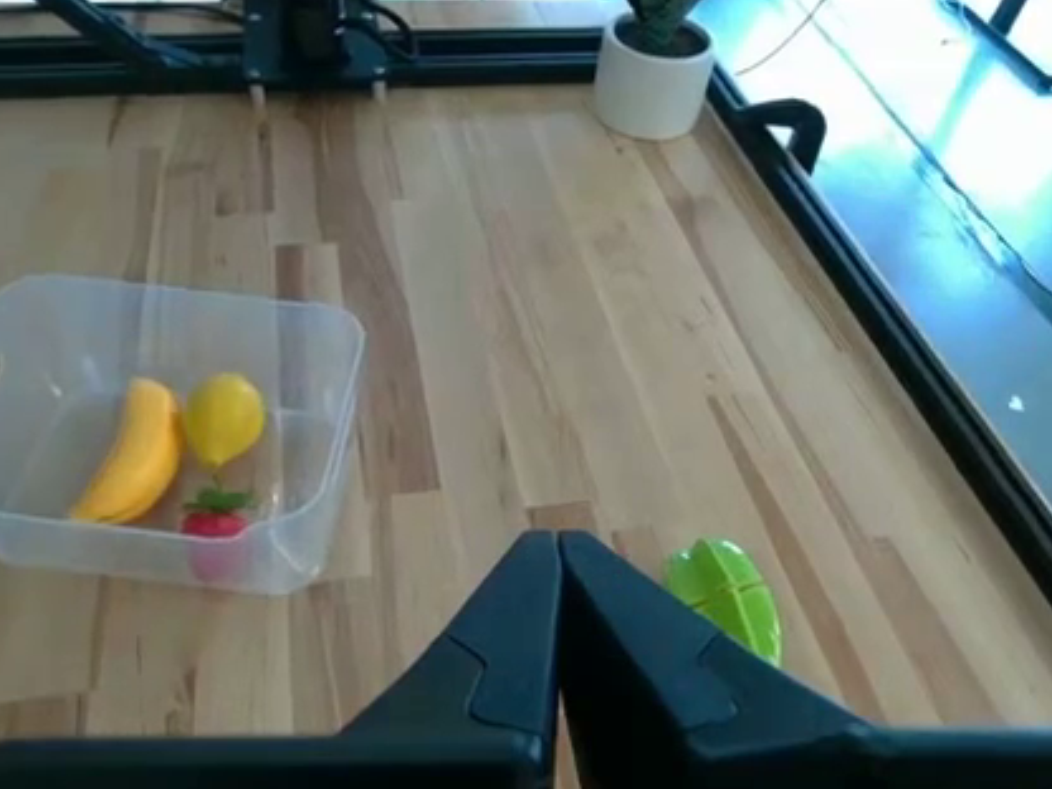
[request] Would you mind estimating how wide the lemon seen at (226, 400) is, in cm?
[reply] Approximately 4.6 cm.
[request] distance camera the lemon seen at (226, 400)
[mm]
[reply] About 446 mm.
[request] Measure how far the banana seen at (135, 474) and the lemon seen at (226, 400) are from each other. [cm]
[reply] Best guess: 6.0 cm.
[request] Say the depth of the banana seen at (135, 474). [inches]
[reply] 16.6 in, roughly.
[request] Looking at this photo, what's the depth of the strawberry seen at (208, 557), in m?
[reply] It's roughly 0.386 m from the lens.
